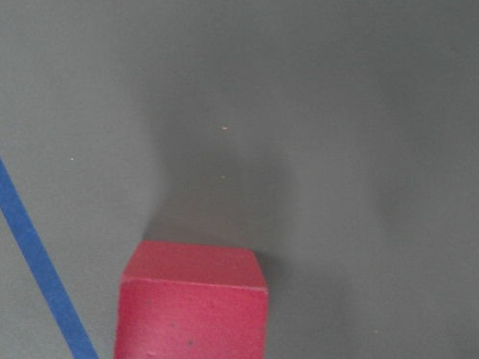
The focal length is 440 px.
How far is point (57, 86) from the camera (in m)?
0.201
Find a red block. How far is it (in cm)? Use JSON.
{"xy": [194, 301], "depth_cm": 15.0}
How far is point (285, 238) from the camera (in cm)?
20.1
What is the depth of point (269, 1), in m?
0.200
